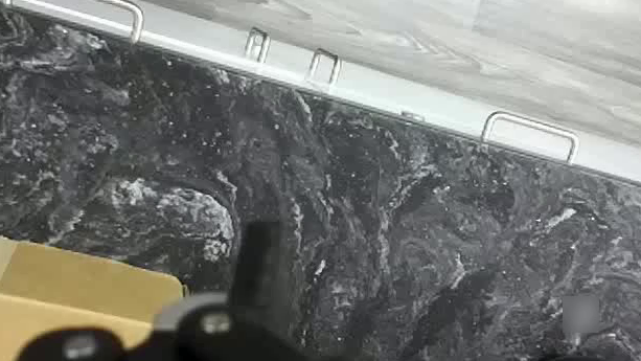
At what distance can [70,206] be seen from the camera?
54.7 cm

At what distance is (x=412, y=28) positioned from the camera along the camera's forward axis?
1.441m

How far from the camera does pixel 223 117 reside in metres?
0.555

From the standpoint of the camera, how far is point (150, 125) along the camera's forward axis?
54.5cm

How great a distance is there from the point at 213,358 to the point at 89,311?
0.408 metres

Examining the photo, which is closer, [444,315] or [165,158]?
[165,158]

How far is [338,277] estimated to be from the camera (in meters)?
0.606

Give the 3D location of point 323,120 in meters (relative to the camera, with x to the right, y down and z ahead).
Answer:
(0.003, -0.044, 0.571)

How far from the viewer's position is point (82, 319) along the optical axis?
1.604 ft

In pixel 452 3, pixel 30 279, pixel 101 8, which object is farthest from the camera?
pixel 452 3

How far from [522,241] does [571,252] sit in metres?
0.049

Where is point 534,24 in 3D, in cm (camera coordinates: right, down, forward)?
(42.1, -30.6, 148.6)

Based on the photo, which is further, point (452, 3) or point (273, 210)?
point (452, 3)

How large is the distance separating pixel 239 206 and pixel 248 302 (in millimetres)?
450

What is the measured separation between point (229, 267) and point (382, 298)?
12.7 centimetres

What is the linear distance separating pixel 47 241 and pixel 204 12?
0.885 m

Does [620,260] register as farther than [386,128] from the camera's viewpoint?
Yes

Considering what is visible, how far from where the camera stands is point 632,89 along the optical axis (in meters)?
1.567

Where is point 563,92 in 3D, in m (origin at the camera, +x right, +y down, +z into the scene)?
(0.493, -0.178, 1.537)

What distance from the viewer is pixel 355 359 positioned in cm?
63.0

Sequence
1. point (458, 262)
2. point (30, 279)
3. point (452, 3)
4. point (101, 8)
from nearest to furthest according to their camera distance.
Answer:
point (30, 279), point (101, 8), point (458, 262), point (452, 3)

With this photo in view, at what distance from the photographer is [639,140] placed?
1.603 m

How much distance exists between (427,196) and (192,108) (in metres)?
0.194
